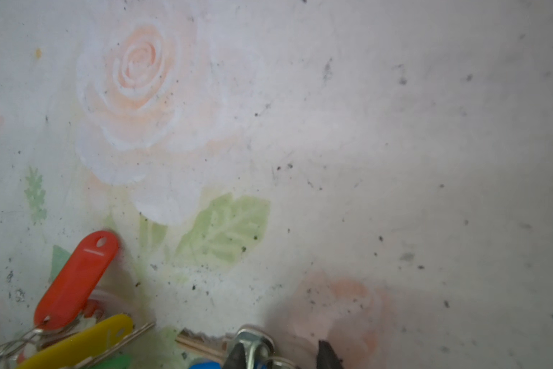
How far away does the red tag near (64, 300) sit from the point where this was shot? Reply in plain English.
Along the camera's viewing axis, the red tag near (64, 300) is 11.8 centimetres out.

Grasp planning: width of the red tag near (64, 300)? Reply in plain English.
The real-world width of the red tag near (64, 300) is close to 1.8 centimetres.

